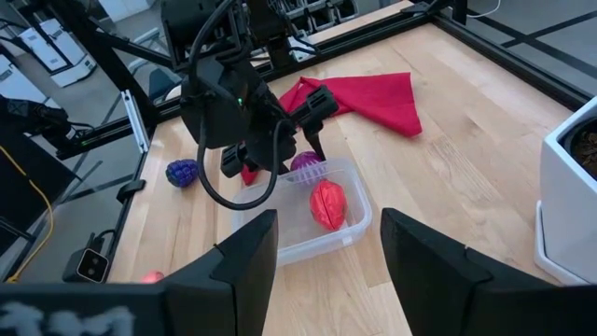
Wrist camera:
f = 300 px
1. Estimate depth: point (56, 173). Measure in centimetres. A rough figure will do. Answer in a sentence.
Seen from the camera, point (56, 173) lies at a depth of 237 centimetres.
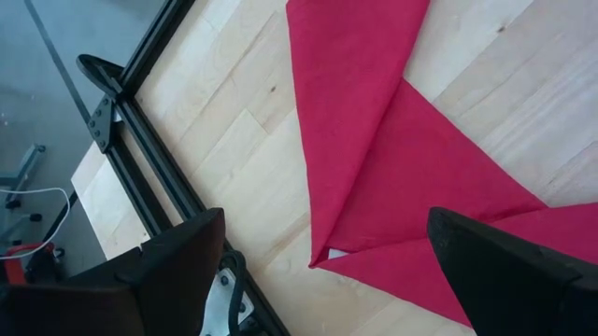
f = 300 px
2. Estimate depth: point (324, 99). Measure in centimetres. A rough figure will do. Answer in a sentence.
Seen from the camera, point (324, 99) lies at a depth of 27 centimetres.
